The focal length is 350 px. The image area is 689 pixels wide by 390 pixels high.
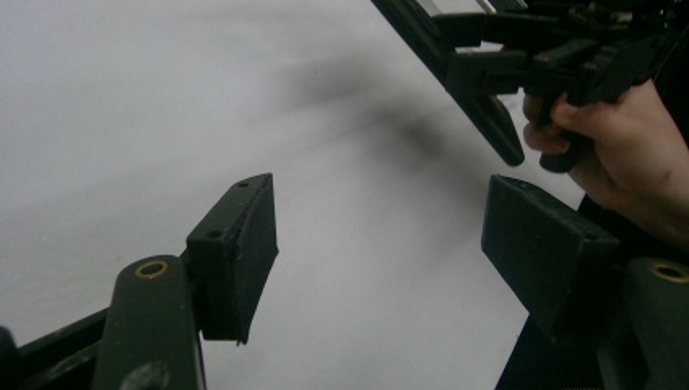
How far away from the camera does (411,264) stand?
0.774 ft

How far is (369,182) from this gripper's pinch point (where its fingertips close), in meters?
0.139

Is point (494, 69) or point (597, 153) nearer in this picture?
point (494, 69)

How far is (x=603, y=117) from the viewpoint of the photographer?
21.8 cm

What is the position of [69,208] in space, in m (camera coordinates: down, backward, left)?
(0.006, -0.152, 0.120)

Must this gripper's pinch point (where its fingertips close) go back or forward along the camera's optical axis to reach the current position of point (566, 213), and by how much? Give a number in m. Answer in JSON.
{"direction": "back", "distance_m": 0.032}

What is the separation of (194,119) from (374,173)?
0.124 meters

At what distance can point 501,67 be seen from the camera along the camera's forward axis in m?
0.190

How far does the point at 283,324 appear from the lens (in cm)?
17.6

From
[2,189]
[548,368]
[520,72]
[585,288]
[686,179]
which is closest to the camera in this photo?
[585,288]

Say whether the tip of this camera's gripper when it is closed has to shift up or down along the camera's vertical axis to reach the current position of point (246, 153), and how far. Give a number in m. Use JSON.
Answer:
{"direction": "up", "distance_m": 0.027}

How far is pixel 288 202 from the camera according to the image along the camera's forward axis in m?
0.209

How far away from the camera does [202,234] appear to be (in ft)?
0.226

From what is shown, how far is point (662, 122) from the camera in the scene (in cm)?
22.8

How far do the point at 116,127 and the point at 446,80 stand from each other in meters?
0.177

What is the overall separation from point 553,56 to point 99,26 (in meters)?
0.251

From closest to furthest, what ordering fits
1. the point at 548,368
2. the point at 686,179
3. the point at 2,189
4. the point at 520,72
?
the point at 2,189, the point at 520,72, the point at 686,179, the point at 548,368

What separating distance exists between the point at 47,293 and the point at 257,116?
5.50 inches

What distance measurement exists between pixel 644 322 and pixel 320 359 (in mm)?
149

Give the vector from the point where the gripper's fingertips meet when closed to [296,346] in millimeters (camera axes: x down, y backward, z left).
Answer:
(73, -63, 34)

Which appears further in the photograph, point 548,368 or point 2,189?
point 548,368

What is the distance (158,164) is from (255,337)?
9.9cm

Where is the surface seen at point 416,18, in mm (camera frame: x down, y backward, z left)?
(-95, -189, -39)

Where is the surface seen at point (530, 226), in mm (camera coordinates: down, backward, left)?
(8, -87, -46)

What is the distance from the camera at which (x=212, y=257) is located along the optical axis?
68mm

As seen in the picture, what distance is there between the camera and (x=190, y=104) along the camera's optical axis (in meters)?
0.205

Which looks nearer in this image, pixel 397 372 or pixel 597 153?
pixel 397 372
